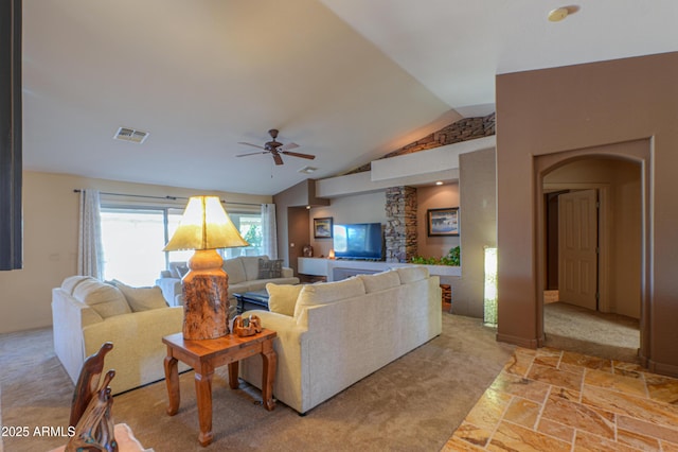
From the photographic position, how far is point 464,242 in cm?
511

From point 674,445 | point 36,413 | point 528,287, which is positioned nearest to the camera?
point 674,445

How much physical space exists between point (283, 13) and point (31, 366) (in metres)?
4.45

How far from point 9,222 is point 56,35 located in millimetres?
3260

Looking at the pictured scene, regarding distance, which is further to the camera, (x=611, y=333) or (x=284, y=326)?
(x=611, y=333)

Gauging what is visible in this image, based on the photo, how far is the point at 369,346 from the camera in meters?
3.01

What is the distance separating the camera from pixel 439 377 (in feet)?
9.73

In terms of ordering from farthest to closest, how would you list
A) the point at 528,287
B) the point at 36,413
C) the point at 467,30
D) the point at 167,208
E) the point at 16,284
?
the point at 167,208 → the point at 16,284 → the point at 528,287 → the point at 467,30 → the point at 36,413

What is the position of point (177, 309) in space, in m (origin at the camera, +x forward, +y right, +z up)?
(3.22, -1.64, -0.84)

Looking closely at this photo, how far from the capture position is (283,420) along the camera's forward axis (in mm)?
2352

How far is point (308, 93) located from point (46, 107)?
3014 millimetres

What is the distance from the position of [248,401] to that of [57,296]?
2.60 metres

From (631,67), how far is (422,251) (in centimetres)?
432

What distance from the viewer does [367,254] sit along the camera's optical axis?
7145 millimetres

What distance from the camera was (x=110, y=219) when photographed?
5.72 m

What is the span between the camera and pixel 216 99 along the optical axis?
4.02 metres

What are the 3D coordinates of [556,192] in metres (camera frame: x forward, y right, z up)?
(6.52, 4.46, 0.68)

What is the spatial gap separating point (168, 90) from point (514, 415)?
4625 millimetres

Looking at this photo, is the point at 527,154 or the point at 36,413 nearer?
the point at 36,413

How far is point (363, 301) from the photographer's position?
9.68 feet

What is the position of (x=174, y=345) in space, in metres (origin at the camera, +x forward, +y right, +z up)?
(2.29, -1.19, -0.86)

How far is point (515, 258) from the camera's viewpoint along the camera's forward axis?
12.3 feet

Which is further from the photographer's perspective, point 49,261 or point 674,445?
point 49,261
